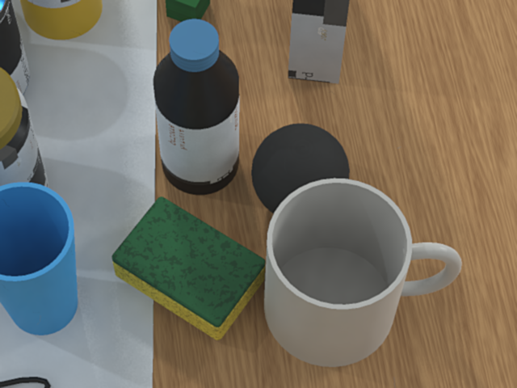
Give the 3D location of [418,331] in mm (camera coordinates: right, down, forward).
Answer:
(106, 92, 838)

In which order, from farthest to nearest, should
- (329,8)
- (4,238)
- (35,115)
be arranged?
(35,115), (329,8), (4,238)

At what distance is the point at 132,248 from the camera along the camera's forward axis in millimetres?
829

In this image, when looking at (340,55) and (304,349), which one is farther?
(340,55)

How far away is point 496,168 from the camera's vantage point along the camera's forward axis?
89.8cm

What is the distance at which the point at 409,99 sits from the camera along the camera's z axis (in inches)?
36.38

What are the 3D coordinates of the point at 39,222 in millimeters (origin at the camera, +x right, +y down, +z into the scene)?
(-138, 18, 792)

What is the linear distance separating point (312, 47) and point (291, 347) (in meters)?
0.22

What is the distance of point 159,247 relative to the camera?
32.64 inches

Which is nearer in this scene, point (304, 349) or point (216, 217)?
point (304, 349)

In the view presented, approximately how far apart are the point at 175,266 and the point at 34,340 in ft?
0.35

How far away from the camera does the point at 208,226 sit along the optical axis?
2.746 feet

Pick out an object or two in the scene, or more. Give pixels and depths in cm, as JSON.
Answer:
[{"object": "bottle", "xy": [197, 110], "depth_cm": 78.9}, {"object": "sponge", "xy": [189, 267], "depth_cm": 82.3}]

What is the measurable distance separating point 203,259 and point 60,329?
105mm

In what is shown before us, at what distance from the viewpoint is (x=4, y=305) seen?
2.585 ft

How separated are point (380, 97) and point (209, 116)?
178 millimetres

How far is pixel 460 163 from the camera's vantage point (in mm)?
899

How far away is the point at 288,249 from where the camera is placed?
2.754 feet
